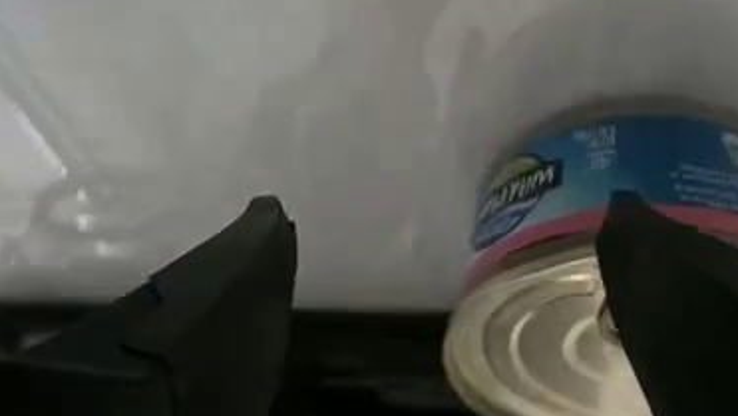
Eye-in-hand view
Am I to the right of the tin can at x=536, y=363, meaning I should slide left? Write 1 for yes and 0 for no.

0

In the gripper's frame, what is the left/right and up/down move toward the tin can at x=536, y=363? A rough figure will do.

3 cm to the right, 6 cm down.

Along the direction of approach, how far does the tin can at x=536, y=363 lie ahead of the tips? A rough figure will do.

Approximately 4 cm.

